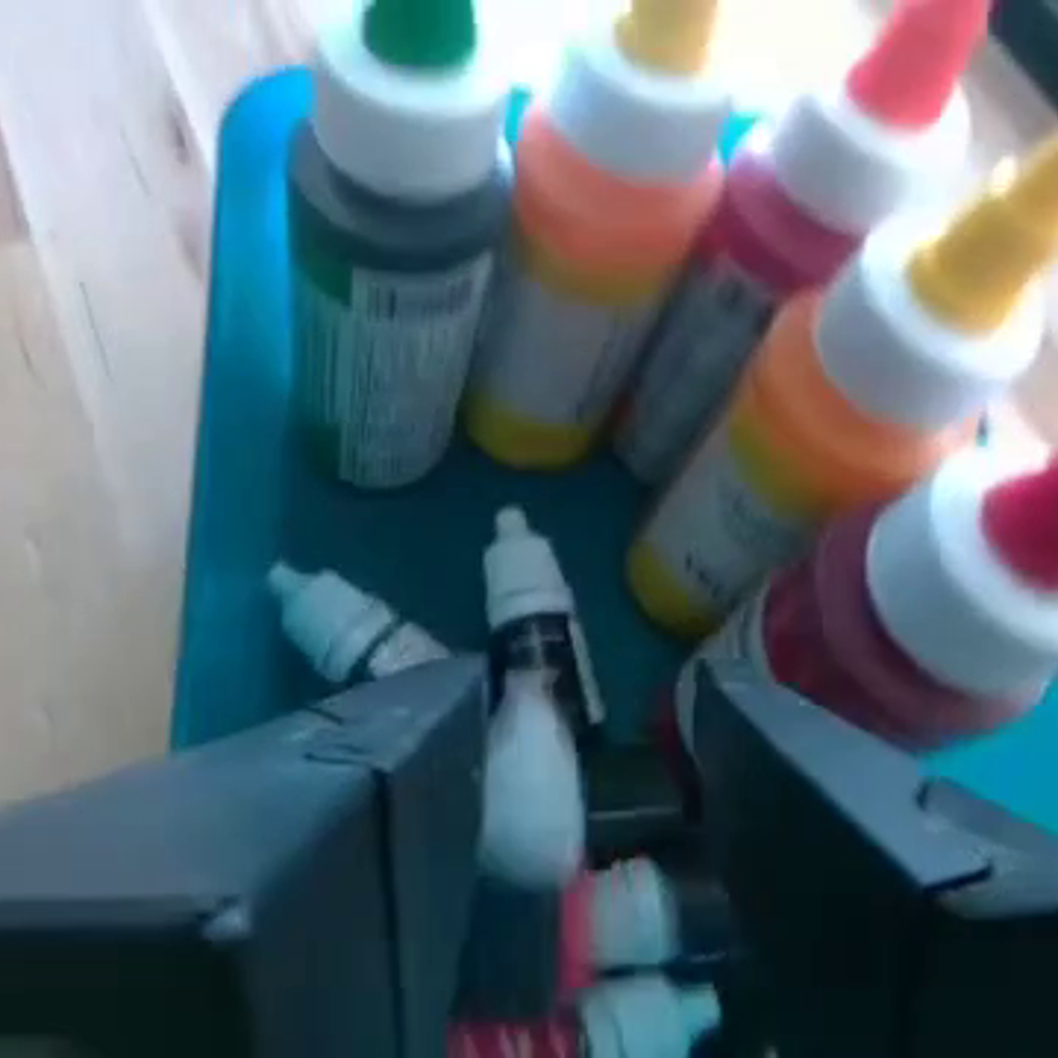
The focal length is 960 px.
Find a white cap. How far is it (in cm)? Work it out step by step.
Location: (985, 630)
Edges: (906, 494), (1039, 692)
Span in the image = sqrt((1039 - 906)^2 + (692 - 494)^2) = 239 px
Physical span ≈ 2.9 cm
Distance from the camera = focal length * physical span / span in the image = 960 * 2.9 / 239 = 11.6 cm
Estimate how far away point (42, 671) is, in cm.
17.9
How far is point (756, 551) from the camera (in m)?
0.166
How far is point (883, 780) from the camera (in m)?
0.074
